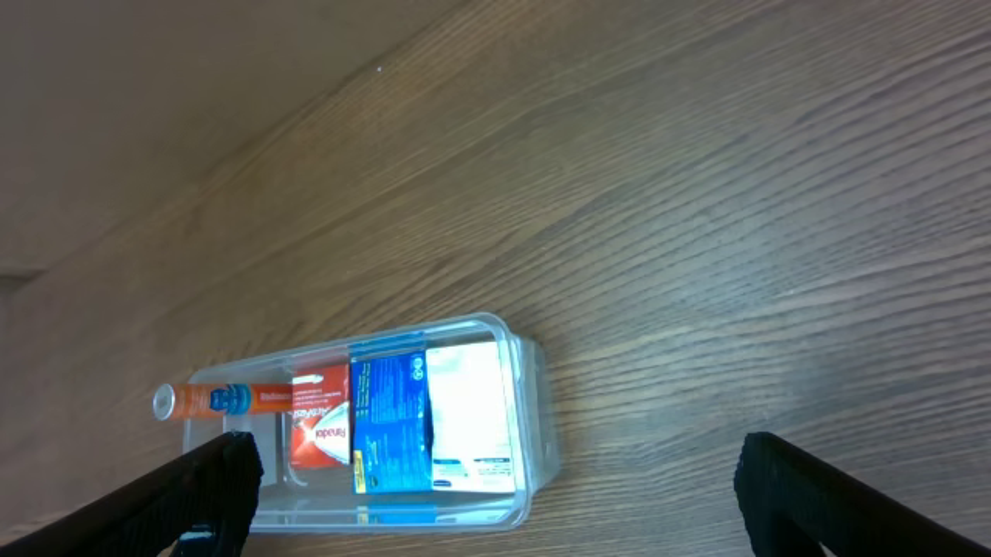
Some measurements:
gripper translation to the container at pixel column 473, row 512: Left by 14 millimetres, down by 223 millimetres and forward by 177 millimetres
